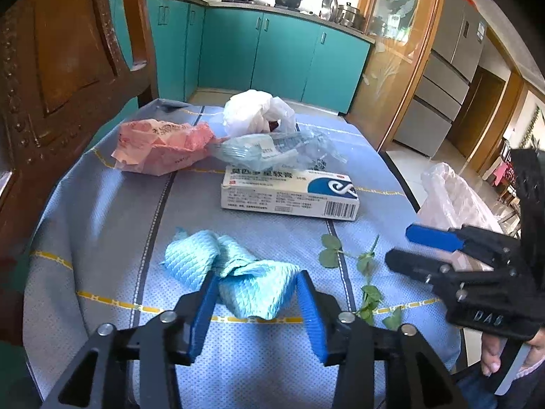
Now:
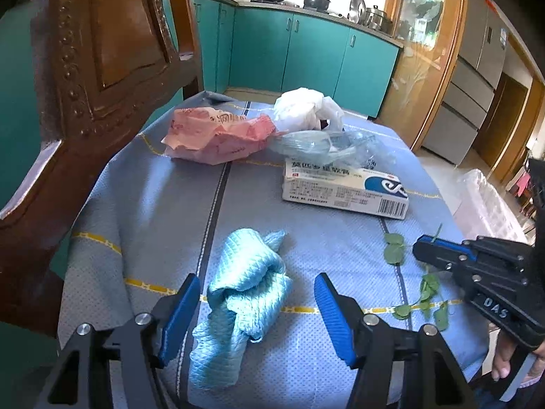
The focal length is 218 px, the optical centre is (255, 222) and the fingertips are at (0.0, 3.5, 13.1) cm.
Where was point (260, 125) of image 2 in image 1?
[197, 135]
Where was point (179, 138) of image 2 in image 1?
[126, 151]
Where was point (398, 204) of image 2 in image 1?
[346, 205]
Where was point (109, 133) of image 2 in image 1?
[55, 157]
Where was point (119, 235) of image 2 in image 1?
[70, 251]
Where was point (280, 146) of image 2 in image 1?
[220, 153]
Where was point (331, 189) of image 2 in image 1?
[270, 194]
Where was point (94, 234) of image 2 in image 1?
[47, 252]
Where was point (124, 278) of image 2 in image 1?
[76, 291]
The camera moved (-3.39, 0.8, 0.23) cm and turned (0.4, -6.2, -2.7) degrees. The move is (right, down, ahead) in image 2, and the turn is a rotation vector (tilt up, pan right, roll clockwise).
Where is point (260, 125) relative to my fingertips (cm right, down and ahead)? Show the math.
Same point in image 1: (197, 135)
Lens distortion: too large to triangulate
Depth ≈ 18.7 cm
Right of the camera ≈ 0.4 cm
Down from the camera ≈ -9.0 cm
Offset = (right, down, depth) - fingertips = (0.4, -9.0, 18.7) - (0.0, 3.5, 13.1) = (0.4, -12.5, 5.6) cm
Would the fingertips close on that exact spot? no
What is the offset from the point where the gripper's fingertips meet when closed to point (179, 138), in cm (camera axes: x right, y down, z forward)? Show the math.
Same point in image 1: (126, 151)
Lens distortion: too large to triangulate
Depth ≈ 21.2 cm
Right of the camera ≈ -8.2 cm
Down from the camera ≈ -9.1 cm
Offset = (right, down, depth) - fingertips = (-8.2, -9.1, 21.2) - (0.0, 3.5, 13.1) = (-8.2, -12.6, 8.1) cm
Would the fingertips close on that exact spot? no
